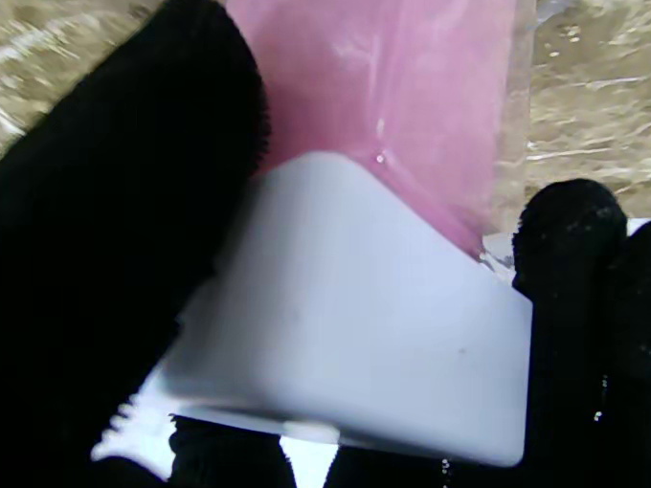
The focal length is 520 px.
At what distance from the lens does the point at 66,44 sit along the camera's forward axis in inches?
11.07

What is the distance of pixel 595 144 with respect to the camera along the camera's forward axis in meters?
0.32

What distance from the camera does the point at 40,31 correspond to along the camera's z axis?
0.27 metres

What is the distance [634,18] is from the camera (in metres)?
0.24

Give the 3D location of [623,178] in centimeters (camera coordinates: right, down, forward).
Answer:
(20.5, -4.4, 35.3)

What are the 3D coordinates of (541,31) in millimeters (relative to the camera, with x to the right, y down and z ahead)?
(102, -100, 248)

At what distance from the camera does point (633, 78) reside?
0.27 metres

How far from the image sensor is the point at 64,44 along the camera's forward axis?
11.08 inches

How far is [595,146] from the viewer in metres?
0.33

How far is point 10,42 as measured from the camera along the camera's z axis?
28.1 centimetres

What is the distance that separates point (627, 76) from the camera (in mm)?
269
